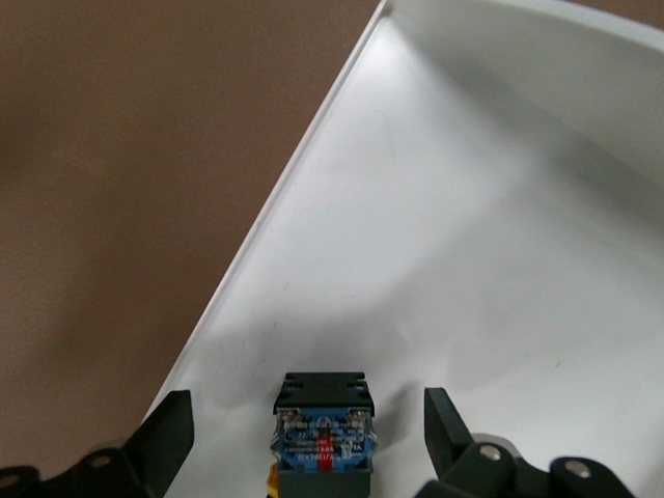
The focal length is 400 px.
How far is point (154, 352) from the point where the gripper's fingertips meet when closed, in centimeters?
12.7

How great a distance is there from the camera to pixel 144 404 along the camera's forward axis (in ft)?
0.815

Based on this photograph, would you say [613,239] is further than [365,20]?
No

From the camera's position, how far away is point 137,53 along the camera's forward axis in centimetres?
21.9

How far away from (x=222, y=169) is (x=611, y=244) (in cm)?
19.3

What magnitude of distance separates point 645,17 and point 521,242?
0.565 feet

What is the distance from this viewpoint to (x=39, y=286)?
238mm

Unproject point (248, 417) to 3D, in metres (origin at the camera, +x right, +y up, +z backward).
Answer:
(-0.035, -0.068, -0.163)

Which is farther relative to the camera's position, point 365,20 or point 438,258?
point 365,20

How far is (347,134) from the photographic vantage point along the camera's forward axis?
14.8 cm

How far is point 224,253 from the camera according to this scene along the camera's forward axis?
0.236 meters

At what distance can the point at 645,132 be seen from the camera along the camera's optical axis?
0.131 metres

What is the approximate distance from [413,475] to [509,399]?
5.1 centimetres

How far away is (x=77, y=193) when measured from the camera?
0.230 meters

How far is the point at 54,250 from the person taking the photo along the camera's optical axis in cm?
23.5

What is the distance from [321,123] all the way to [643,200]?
0.427 ft

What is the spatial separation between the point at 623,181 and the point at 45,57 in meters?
0.291

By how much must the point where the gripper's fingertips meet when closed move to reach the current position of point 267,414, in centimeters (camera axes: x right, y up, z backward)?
(-1.7, -0.7, 0.0)

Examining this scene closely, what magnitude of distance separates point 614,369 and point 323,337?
12.1cm

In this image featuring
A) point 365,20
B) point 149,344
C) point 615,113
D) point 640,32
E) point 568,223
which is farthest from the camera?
point 149,344

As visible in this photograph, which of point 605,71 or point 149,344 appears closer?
point 605,71

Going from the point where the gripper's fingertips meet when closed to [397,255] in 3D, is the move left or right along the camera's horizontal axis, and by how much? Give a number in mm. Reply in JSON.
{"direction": "right", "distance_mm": 35}

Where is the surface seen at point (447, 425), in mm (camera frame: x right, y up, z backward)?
(34, -53, -120)

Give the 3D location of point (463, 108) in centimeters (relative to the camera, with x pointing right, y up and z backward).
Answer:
(4.9, 5.4, -15.1)

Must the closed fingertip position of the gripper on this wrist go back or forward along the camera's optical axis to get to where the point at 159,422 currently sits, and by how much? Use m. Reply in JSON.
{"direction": "back", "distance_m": 0.040}

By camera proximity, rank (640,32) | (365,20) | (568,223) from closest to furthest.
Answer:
(640,32), (568,223), (365,20)

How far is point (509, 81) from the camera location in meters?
0.147
